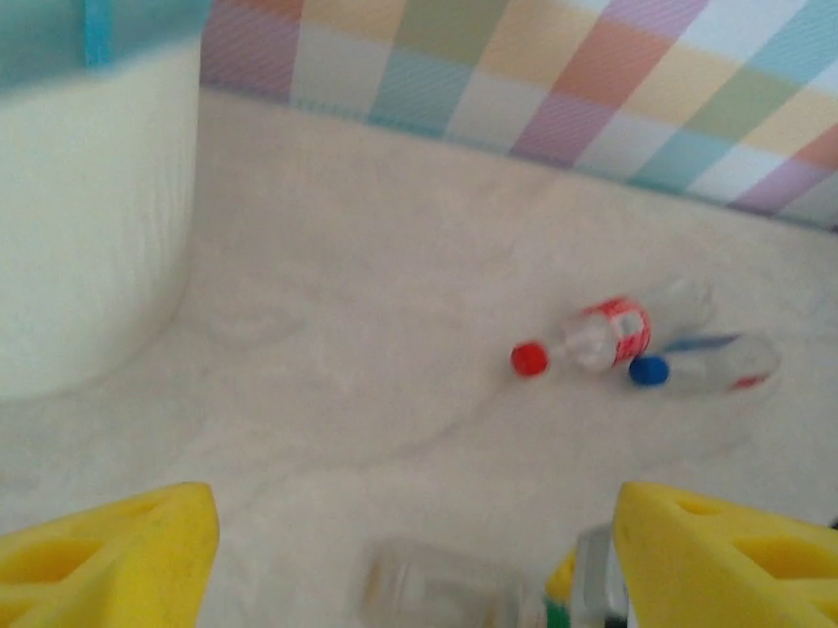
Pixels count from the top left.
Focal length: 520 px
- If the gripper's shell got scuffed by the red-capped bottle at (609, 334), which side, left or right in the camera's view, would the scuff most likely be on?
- Right
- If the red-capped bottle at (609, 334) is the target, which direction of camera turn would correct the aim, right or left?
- Right
